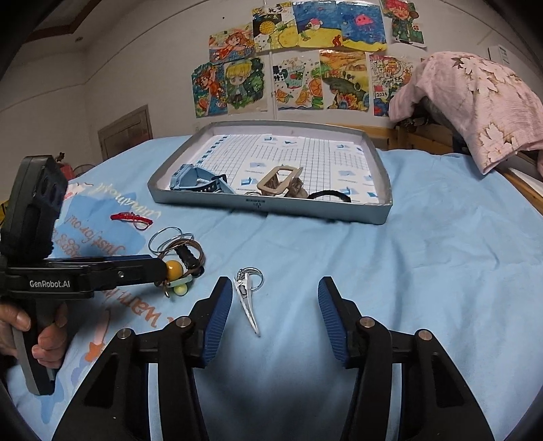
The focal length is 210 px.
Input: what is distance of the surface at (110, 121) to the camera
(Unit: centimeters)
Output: Depth: 138.3cm.
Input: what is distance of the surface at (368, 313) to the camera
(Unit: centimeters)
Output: Depth: 11.8cm.
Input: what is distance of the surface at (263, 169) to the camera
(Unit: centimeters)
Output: Depth: 32.7cm.
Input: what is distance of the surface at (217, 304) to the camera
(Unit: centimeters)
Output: Depth: 9.0cm.
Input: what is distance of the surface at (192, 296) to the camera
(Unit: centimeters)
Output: Depth: 14.6cm.
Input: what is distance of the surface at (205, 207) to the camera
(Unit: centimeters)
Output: Depth: 27.4cm.
